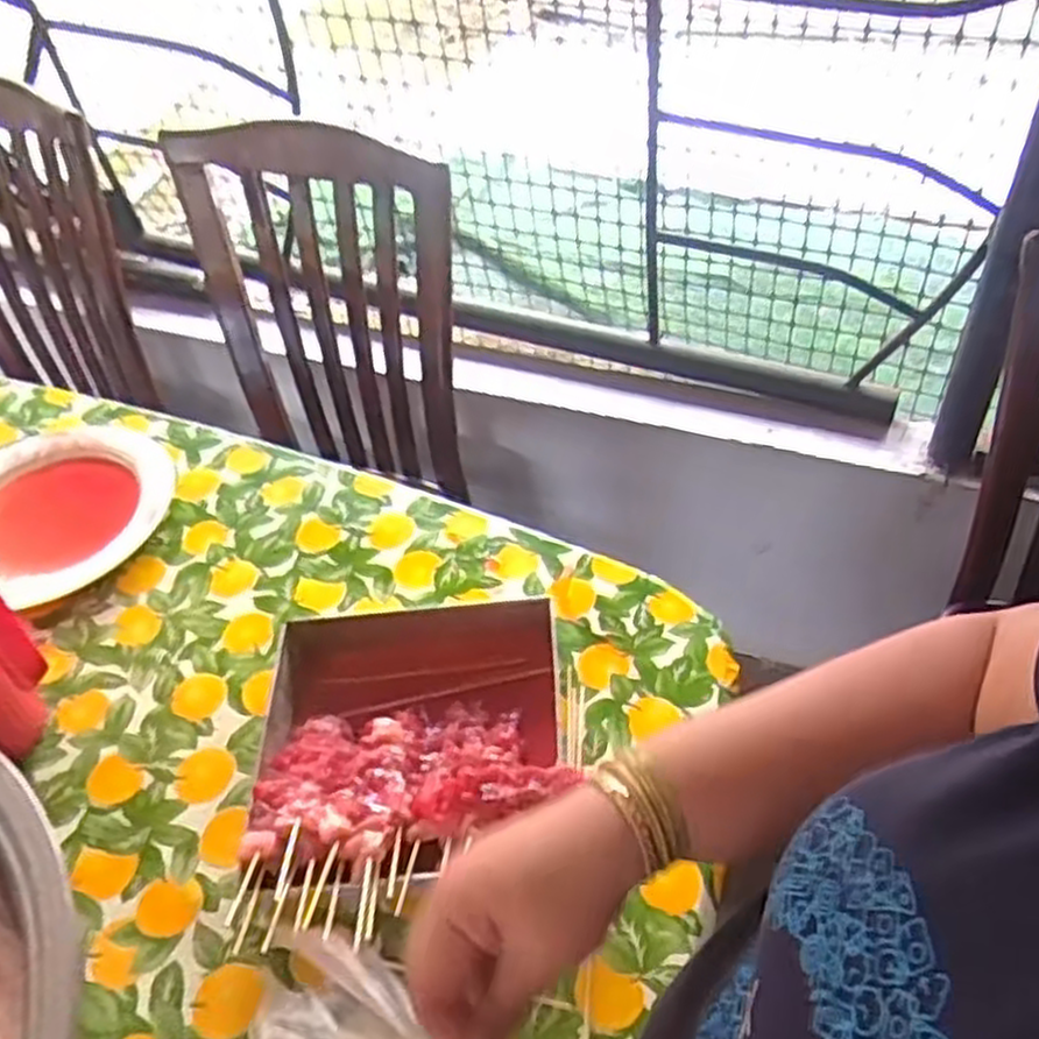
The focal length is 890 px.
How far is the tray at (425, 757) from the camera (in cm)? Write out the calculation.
Opposite edges: (255, 777), (583, 777)
Real size ≈ 26.1 cm
Size in the image = 583 - 255 = 328 px
Depth = focal length × real size / size in the image = 890 × 26.1 / 328 = 70.8 cm
